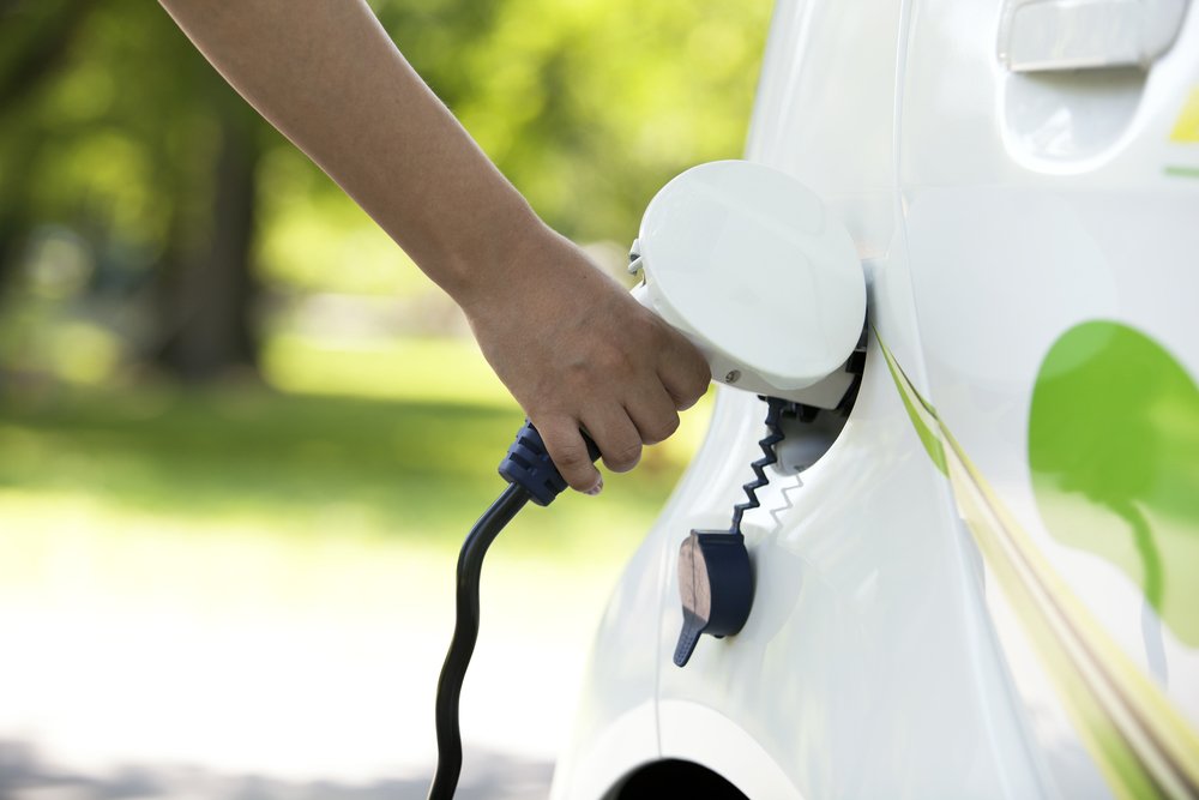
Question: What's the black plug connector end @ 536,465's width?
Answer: 0.04 meters

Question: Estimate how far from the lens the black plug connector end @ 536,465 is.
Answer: 1.40 meters

